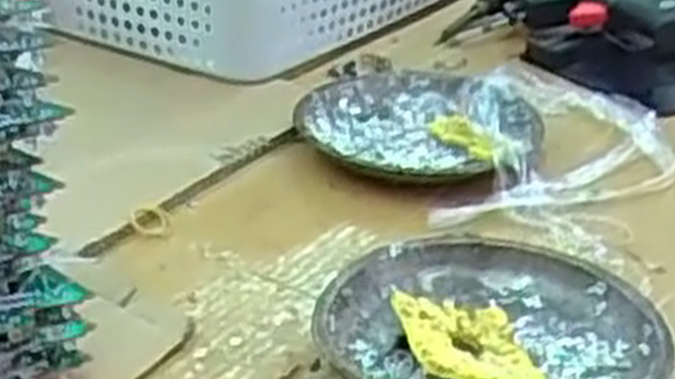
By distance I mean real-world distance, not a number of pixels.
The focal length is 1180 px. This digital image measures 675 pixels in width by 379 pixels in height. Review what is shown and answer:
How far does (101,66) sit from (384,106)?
22.1cm

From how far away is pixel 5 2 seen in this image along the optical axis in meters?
0.441

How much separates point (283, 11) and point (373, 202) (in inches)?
7.67

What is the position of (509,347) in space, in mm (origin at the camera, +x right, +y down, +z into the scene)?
(75, 69, 528)

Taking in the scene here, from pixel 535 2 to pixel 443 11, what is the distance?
0.280ft

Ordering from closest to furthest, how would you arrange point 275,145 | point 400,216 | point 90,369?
point 90,369
point 400,216
point 275,145

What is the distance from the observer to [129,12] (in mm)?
848

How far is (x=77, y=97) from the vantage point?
0.782 meters

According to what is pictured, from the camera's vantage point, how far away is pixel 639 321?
0.538 meters

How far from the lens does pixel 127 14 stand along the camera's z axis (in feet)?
2.786

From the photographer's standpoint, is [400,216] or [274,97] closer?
[400,216]

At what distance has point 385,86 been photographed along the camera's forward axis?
78.6 cm

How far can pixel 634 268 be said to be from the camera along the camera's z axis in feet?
1.976

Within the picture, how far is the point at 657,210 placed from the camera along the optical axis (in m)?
0.664

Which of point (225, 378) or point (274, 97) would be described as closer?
point (225, 378)

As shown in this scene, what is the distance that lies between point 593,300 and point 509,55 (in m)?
0.359

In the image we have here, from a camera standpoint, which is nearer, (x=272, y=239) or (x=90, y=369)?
(x=90, y=369)

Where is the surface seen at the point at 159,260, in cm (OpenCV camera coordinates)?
(-9.2, 3.7, 60.8)

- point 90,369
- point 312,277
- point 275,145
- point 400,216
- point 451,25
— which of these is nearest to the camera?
point 90,369

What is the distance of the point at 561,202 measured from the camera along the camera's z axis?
660 mm

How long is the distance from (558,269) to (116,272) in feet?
0.704

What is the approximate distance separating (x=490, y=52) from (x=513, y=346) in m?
0.396

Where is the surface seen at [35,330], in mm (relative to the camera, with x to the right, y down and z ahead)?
(-122, 57, 474)
